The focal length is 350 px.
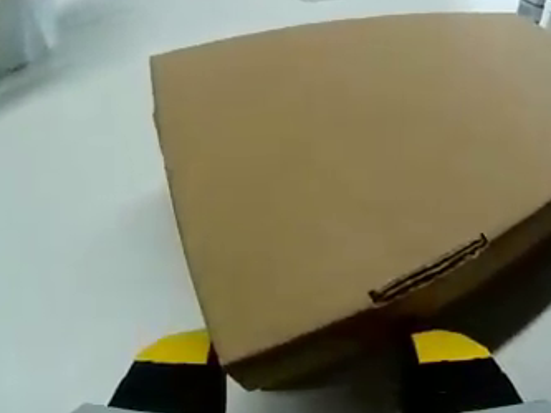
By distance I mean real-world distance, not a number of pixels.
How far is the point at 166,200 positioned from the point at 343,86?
0.14 meters

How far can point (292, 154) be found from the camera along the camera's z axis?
0.12 m

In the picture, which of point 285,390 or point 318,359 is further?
point 285,390

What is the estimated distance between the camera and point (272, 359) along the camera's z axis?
0.09 meters

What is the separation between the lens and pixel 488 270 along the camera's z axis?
113 millimetres

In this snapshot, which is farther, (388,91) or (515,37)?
(515,37)

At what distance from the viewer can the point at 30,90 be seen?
1.120 feet

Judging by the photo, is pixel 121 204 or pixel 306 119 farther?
pixel 121 204

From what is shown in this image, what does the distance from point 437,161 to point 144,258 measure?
0.547 feet

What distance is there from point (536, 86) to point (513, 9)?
55.2cm

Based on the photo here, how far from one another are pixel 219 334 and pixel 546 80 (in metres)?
0.21

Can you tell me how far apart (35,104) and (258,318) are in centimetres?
38.2

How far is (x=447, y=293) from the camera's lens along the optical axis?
0.347 ft

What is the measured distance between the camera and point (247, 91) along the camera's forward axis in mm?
139

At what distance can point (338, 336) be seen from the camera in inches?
3.58

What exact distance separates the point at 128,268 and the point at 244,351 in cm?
14.1

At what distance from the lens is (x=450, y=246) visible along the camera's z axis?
0.09 metres

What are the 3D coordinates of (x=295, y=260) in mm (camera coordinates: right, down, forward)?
(5, 14, 92)

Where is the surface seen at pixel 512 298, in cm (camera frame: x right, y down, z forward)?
(13.5, 5.7, 16.5)

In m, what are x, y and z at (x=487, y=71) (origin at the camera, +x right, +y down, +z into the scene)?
(0.109, -0.069, 0.148)

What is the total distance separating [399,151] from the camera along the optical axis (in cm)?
11.5

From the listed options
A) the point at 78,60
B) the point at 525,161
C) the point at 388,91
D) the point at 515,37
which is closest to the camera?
the point at 525,161

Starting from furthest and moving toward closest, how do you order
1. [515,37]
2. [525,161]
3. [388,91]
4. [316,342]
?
[515,37], [388,91], [525,161], [316,342]
